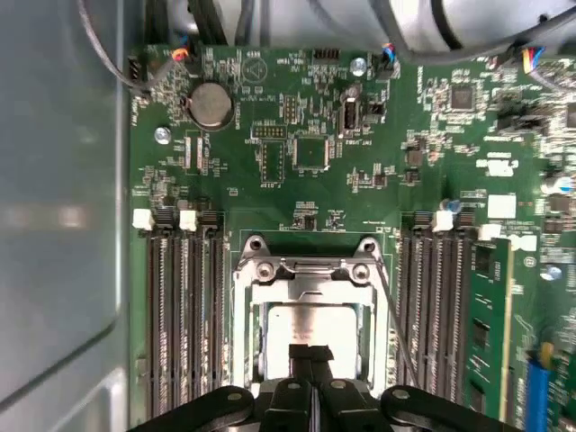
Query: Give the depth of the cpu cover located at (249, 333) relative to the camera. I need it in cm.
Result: 17.6 centimetres
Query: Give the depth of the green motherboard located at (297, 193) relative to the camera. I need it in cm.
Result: 17.5 centimetres
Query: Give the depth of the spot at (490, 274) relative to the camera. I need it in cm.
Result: 15.6 centimetres
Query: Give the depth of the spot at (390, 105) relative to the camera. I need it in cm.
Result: 17.4 centimetres
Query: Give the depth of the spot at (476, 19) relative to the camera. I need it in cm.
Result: 18.5 centimetres
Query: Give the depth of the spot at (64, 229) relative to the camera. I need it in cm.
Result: 12.8 centimetres
